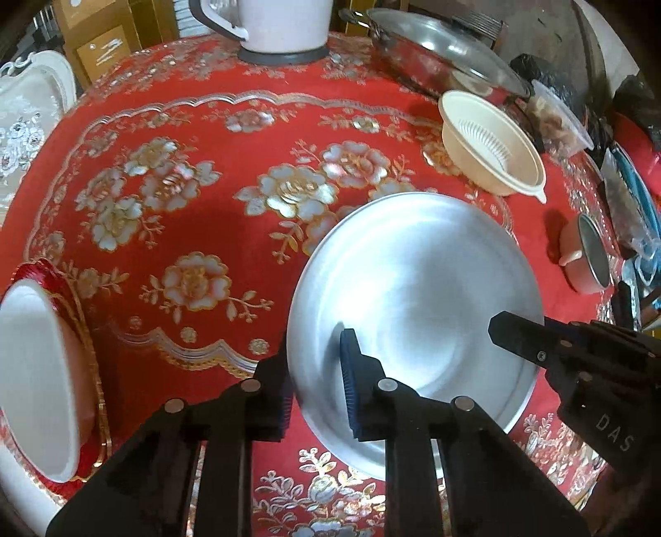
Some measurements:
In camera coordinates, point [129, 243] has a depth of 0.17 m.
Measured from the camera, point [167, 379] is 0.14 m away.
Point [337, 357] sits 0.11 m from the camera.
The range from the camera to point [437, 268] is 0.13 m.
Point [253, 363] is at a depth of 0.15 m.
